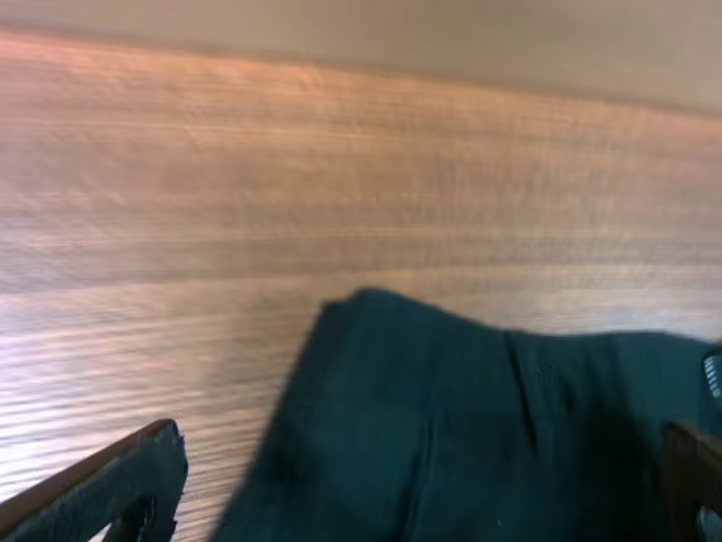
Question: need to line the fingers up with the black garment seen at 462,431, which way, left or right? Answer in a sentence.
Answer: The lateral correction needed for the black garment seen at 462,431 is to the right.

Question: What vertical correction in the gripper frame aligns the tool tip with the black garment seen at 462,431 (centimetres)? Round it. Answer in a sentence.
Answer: The up/down offset of the black garment seen at 462,431 from the tool axis, in gripper coordinates, is 7 centimeters down.

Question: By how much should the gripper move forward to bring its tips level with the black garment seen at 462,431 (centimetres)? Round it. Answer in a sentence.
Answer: The gripper's remaining advance to be level with the black garment seen at 462,431 is 7 centimeters.

